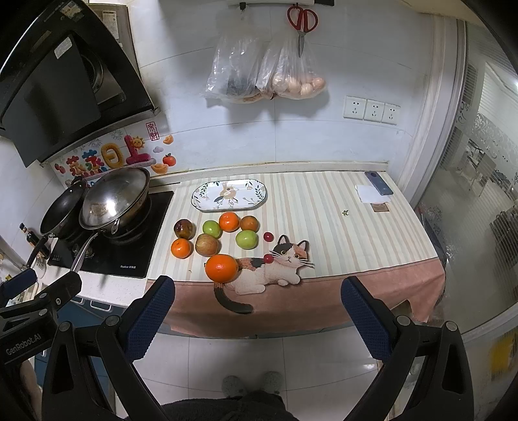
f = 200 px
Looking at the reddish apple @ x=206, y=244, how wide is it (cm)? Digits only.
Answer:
7.0
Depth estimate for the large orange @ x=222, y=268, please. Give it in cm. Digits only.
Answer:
48.5
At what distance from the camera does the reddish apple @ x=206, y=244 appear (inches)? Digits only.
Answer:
21.5
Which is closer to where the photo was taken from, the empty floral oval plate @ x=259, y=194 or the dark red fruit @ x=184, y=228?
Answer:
dark red fruit
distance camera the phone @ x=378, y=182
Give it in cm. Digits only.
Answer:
75.0
